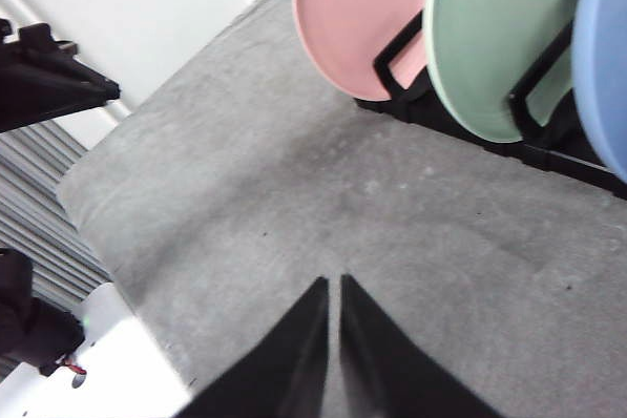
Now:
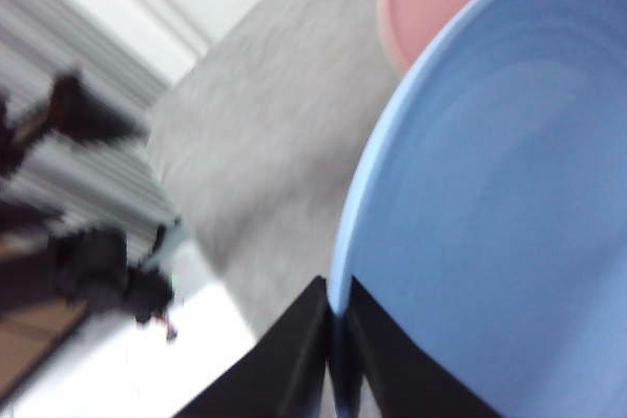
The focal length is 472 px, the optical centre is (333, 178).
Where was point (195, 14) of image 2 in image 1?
[138, 94]
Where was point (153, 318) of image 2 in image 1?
[60, 368]
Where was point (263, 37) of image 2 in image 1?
[195, 84]
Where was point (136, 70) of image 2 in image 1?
[73, 149]
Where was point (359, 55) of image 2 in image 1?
[285, 86]
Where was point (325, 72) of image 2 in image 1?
[253, 105]
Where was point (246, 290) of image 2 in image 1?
[163, 316]
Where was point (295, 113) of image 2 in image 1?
[223, 143]
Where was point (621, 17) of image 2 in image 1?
out of view
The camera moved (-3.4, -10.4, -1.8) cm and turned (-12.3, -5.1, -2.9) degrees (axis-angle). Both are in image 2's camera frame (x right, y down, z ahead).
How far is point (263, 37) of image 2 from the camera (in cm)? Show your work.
In image 1: (195, 84)
Lens distortion: small
Corrected for the turn = (195, 84) rotated by (12.3, 5.1, 2.9) degrees = (239, -31)
Disparity in y = -31 - 37 = -68 px
Pixels from centre = -31 - 178 = -209 px
Depth = (focal length * move down - pixels from centre * move ahead) / disparity = (472 * (-10.4) - (-209) * (-1.8)) / (-68) = (-4908.8 - 376.2) / (-68) = -5285 / (-68) = 77.7 cm
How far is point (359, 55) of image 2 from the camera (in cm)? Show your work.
In image 1: (285, 86)
Lens distortion: small
Corrected for the turn = (285, 86) rotated by (12.3, 5.1, 2.9) degrees = (333, -26)
Disparity in y = -26 - 55 = -81 px
Pixels from centre = -26 - 178 = -204 px
Depth = (focal length * move down - pixels from centre * move ahead) / disparity = (472 * (-10.4) - (-204) * (-1.8)) / (-81) = (-4908.8 - 367.2) / (-81) = -5276 / (-81) = 65.1 cm
